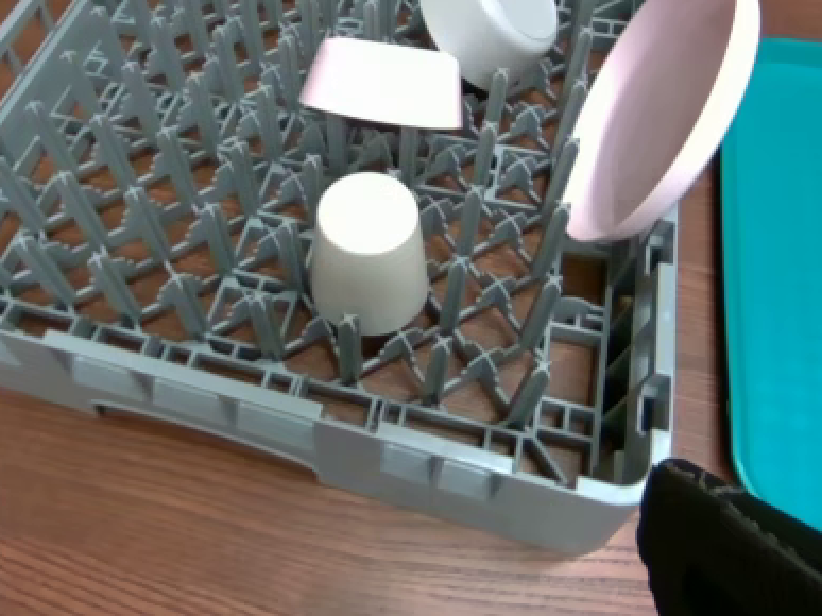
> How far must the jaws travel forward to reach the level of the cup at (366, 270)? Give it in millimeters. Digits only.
270
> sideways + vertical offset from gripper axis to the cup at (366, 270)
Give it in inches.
right 1.1 / down 4.4
